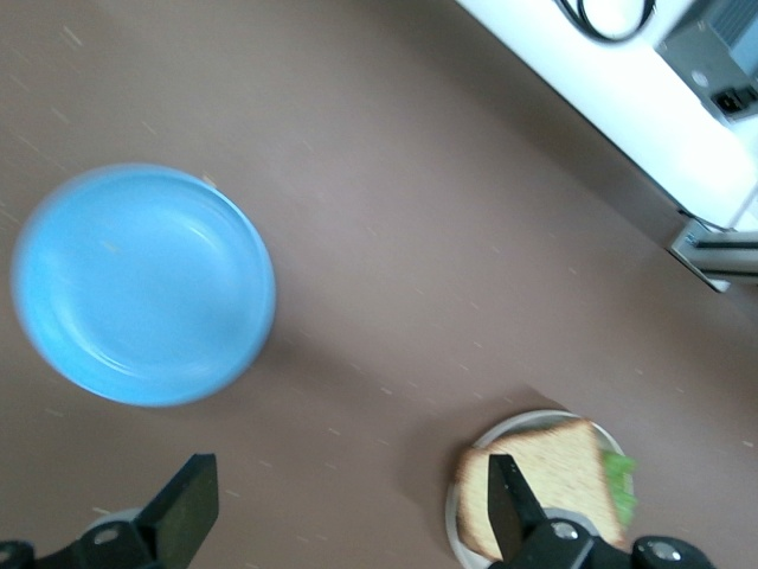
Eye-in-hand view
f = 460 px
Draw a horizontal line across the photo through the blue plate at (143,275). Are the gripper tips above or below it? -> Below
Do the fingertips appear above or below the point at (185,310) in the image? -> Below
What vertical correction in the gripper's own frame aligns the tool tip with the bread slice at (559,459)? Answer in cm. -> 12.4cm down
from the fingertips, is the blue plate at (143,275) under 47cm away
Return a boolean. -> True
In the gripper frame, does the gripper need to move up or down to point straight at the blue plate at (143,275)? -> Up
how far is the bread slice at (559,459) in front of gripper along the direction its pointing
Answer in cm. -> 26.4cm
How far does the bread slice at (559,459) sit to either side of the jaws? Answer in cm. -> 17.9cm right
